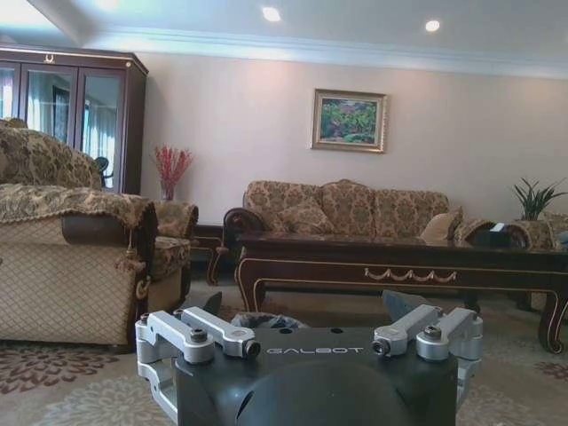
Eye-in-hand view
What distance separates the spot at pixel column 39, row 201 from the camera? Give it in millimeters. 1268 millimeters
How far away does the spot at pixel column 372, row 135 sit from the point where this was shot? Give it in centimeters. 371.8 centimeters
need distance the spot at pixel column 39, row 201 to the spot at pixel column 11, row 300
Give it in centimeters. 44.7 centimeters
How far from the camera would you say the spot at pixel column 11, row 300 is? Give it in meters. 1.378 meters
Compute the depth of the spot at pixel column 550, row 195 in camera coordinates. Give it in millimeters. 3399 millimeters
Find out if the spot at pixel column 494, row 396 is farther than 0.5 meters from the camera yes
